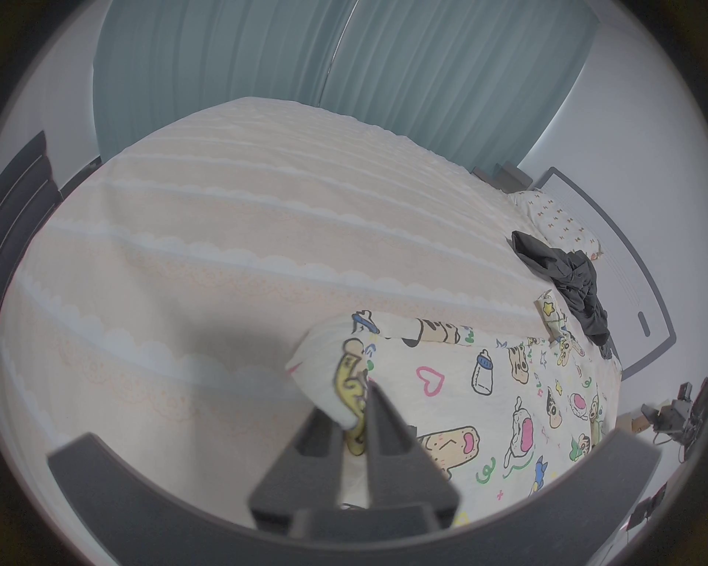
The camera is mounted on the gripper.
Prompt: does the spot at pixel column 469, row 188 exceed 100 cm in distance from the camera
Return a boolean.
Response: false

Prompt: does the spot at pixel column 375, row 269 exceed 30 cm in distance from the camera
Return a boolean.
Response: false

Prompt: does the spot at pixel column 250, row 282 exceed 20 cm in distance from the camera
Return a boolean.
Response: false

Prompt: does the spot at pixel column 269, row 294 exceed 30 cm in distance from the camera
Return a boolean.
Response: false

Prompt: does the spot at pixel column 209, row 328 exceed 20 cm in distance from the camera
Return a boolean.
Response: false

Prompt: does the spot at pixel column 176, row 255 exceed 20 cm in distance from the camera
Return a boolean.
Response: false

